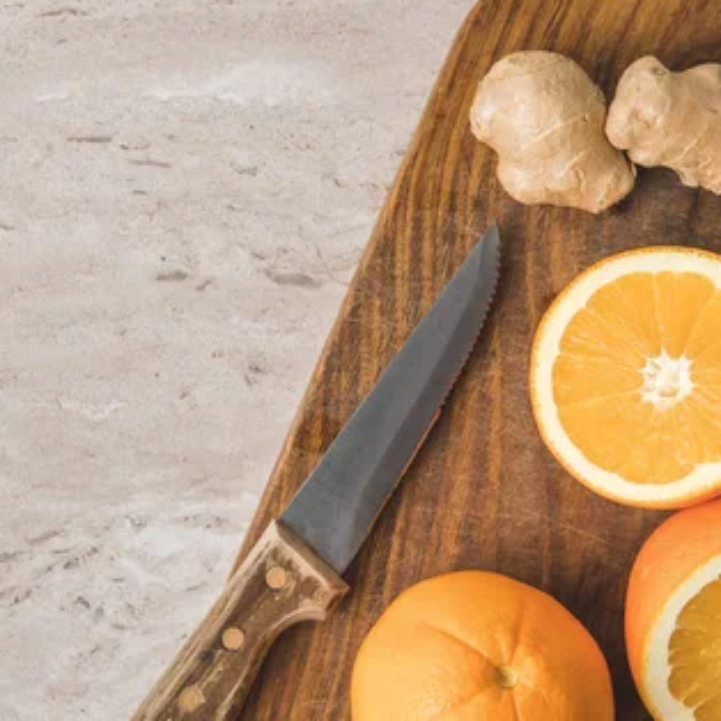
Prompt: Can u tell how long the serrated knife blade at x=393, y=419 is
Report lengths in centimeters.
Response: 11.5 cm.

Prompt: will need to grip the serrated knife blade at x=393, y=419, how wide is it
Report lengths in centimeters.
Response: 2.2 cm.

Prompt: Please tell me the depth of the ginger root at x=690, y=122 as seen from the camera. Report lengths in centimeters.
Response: 58.5 cm.

